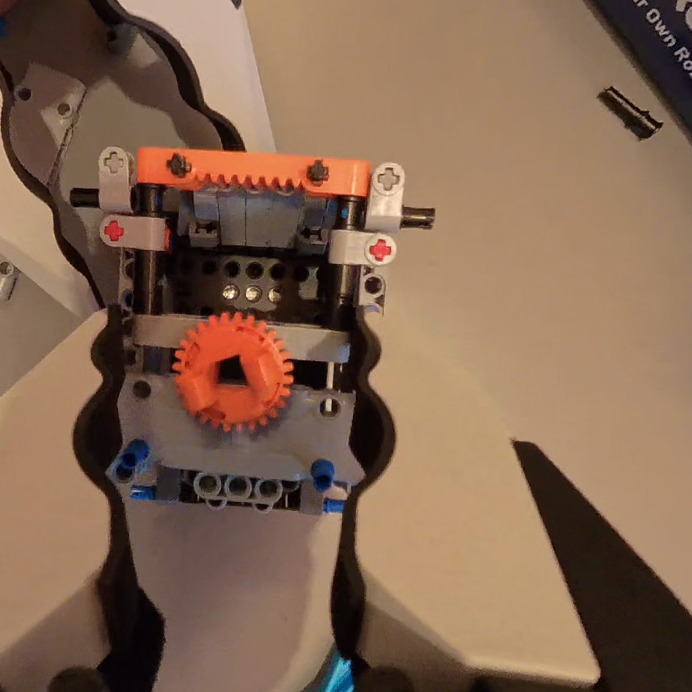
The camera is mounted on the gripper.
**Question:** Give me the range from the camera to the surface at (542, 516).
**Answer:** 8.4 cm

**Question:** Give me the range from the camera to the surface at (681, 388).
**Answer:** 25.8 cm

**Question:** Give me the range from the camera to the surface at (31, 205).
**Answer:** 15.1 cm

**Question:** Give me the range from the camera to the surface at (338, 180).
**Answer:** 14.1 cm

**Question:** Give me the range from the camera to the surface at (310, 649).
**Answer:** 23.6 cm

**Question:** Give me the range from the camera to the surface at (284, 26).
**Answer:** 23.3 cm

